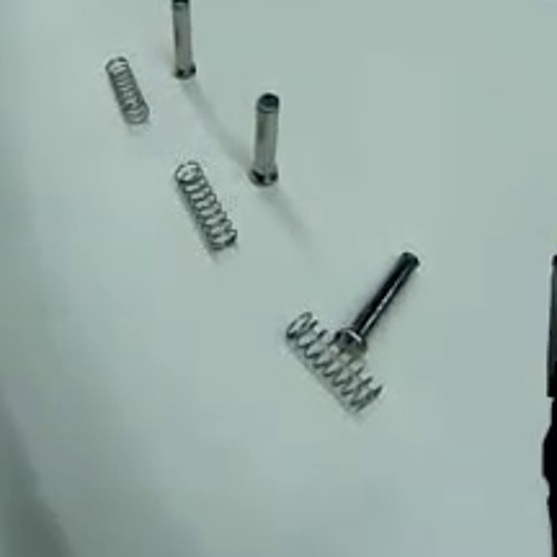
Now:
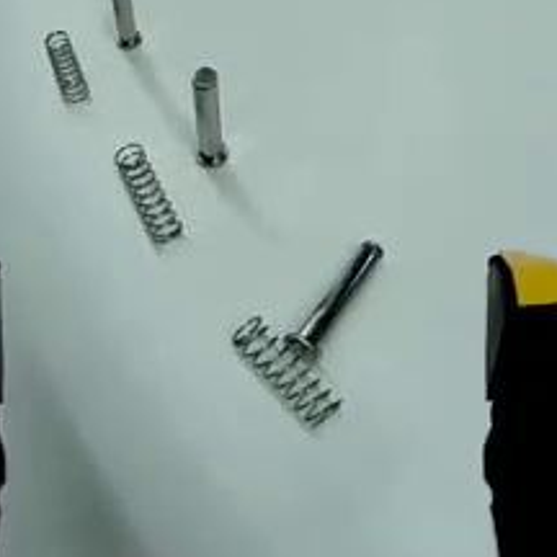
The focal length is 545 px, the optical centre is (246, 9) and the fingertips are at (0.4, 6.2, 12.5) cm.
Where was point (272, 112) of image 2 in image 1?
[317, 138]
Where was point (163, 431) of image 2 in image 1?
[217, 415]
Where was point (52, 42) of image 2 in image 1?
[113, 68]
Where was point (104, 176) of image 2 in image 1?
[164, 190]
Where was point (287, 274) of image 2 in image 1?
[331, 279]
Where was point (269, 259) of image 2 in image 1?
[315, 266]
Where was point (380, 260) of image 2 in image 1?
[417, 269]
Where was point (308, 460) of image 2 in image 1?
[350, 441]
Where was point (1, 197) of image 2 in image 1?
[61, 206]
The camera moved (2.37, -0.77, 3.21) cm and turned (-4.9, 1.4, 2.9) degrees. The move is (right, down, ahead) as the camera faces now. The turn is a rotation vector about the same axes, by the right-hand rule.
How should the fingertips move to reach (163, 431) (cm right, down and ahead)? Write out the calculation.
In image 1: (217, 415)
Lens distortion: too large to triangulate
Depth ~ 15.9 cm
Right of the camera ~ -3.1 cm
Down from the camera ~ 16.0 cm
Offset = (right, down, depth) - fingertips = (-3.1, 16.0, 15.9) - (0.4, 6.2, 12.5) = (-3.5, 9.8, 3.4) cm
Between the fingers? no
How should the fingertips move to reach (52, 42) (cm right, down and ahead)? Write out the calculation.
In image 1: (113, 68)
Lens distortion: too large to triangulate
Depth ~ 32.1 cm
Right of the camera ~ -11.9 cm
Down from the camera ~ 2.1 cm
Offset = (right, down, depth) - fingertips = (-11.9, 2.1, 32.1) - (0.4, 6.2, 12.5) = (-12.3, -4.1, 19.6) cm
Between the fingers? no
